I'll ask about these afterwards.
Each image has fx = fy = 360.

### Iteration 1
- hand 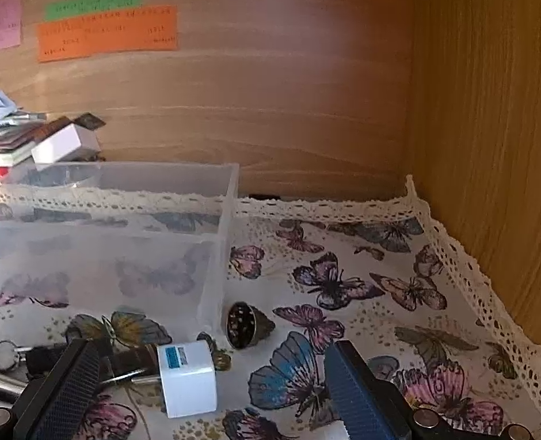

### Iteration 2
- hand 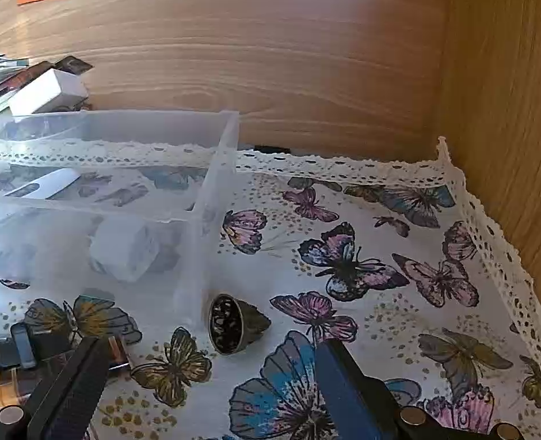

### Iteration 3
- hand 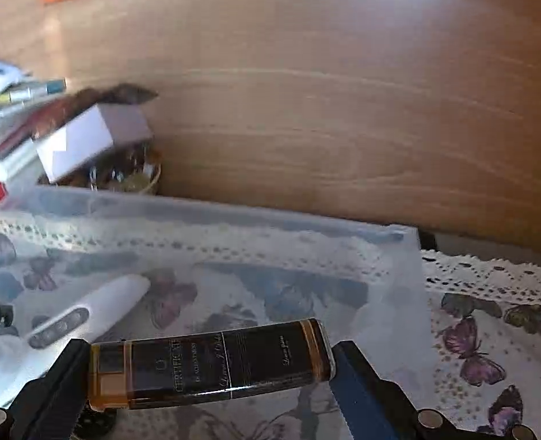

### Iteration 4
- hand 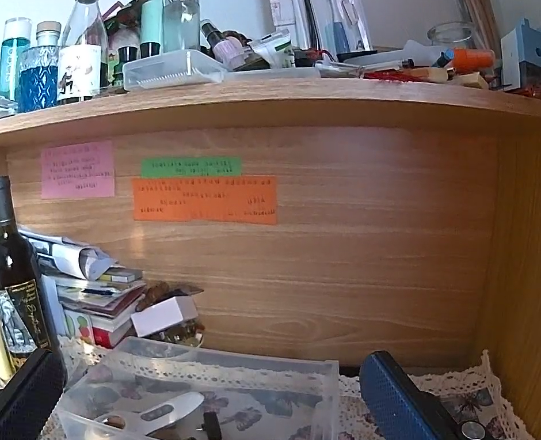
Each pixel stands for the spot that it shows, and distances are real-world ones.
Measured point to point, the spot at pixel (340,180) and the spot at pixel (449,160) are 0.154m apart.
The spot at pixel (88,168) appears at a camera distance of 0.486m.
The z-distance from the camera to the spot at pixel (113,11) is 0.397m.
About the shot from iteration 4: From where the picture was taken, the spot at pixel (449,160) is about 0.429m away.
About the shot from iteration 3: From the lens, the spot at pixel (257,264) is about 0.250m away.
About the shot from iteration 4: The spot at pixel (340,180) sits 0.454m from the camera.
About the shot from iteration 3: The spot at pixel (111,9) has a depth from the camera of 0.236m.
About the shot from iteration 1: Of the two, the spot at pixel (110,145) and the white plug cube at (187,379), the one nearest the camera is the white plug cube at (187,379).
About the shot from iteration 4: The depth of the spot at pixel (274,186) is 0.464m.
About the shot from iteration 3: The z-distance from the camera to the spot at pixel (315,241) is 0.262m.
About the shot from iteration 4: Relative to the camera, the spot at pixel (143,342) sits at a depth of 0.393m.
